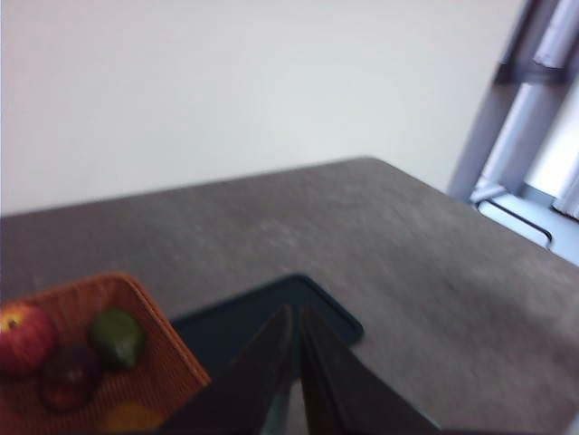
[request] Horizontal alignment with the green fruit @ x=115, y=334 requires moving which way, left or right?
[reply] That's left.
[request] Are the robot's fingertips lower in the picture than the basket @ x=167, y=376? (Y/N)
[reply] N.
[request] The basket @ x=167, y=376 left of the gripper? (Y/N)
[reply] Y
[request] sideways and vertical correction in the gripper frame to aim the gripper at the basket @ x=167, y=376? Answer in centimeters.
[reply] Shift 14.3 cm to the left and 25.3 cm down.
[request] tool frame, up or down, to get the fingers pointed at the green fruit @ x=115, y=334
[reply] It's down in the gripper's frame.
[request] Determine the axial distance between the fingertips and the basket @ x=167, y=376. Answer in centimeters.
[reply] Estimated 26.1 cm.
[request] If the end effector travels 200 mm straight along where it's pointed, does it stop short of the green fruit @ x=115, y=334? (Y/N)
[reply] Y
